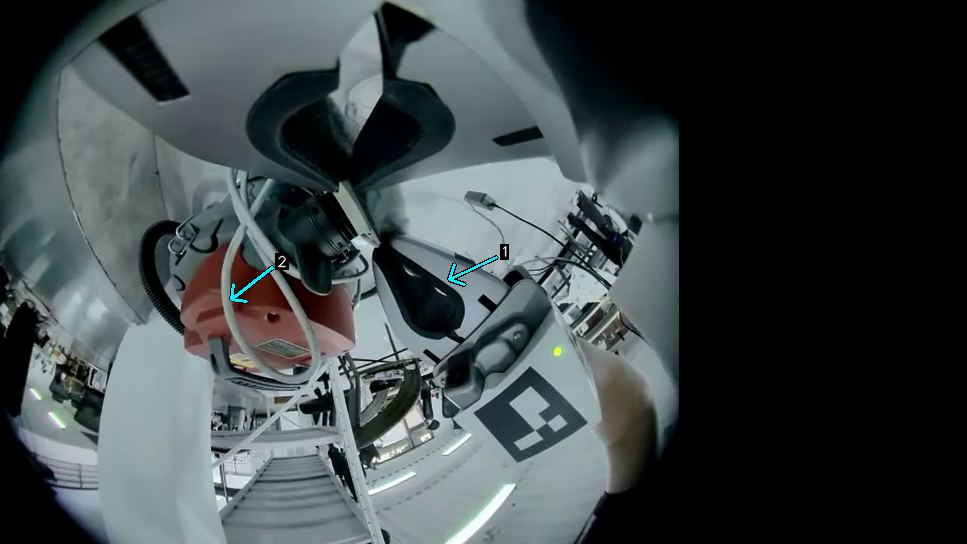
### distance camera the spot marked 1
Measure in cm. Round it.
Around 11 cm

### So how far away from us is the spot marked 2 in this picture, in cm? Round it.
Around 11 cm

